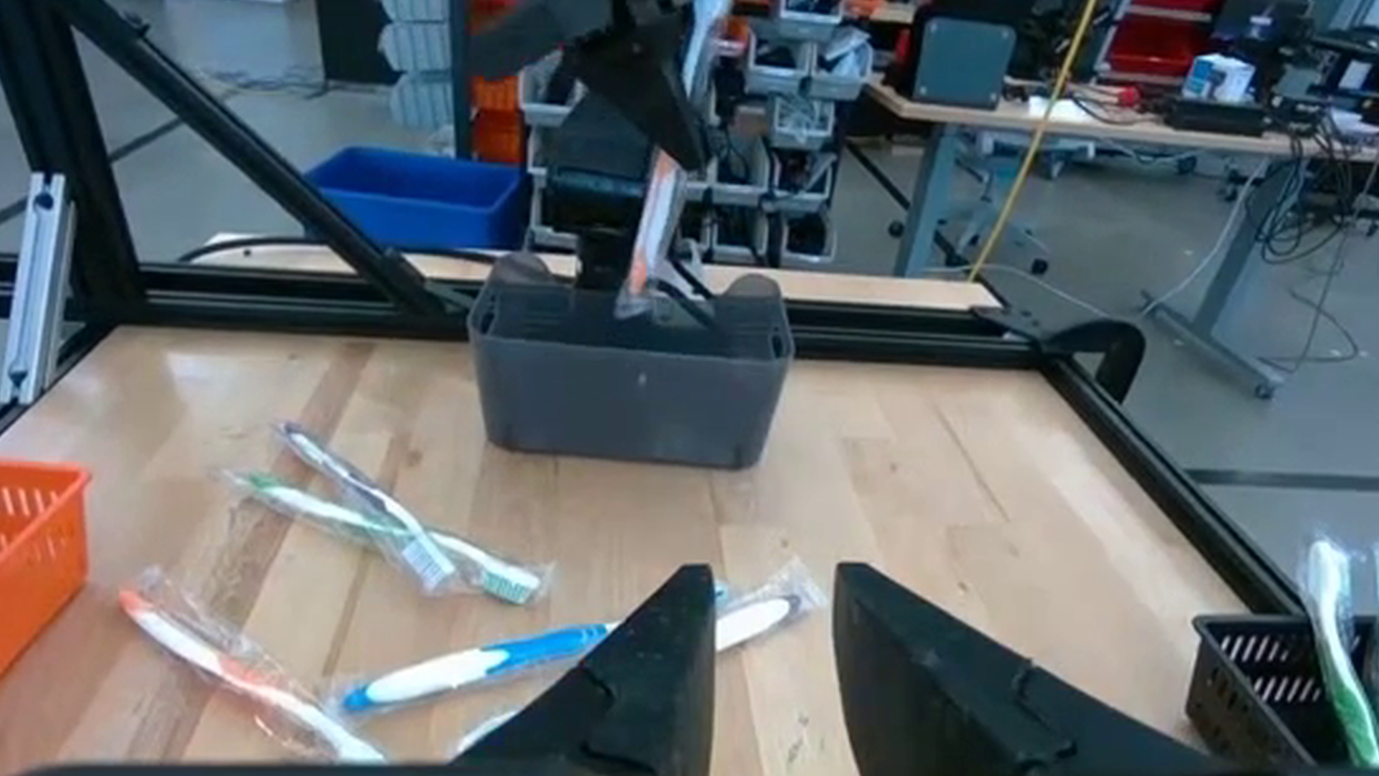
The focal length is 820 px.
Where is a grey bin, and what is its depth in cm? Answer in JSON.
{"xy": [632, 389], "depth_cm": 48.7}
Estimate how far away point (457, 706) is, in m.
0.35
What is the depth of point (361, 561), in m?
0.42
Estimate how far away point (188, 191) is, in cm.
295.1
